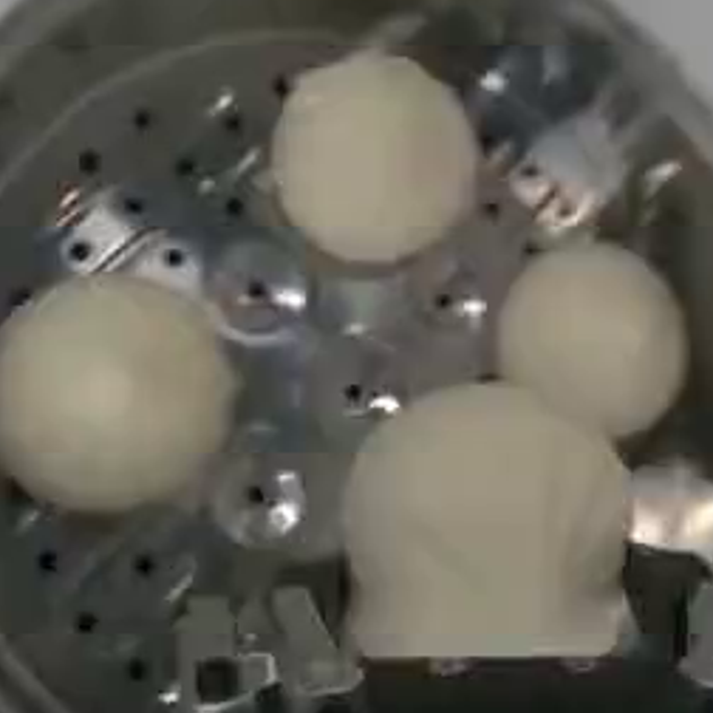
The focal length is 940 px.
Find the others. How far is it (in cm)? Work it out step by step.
Pixel: (103, 391)
Edge pixels: (107, 273), (107, 510)
Apparent size = 510 − 273 = 237 px
Physical size ≈ 7.2 cm
Depth = focal length × physical size ÷ apparent size = 940 × 7.2 ÷ 237 = 28.6 cm
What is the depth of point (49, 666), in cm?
29.1
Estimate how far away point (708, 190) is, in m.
0.35
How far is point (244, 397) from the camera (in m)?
0.33
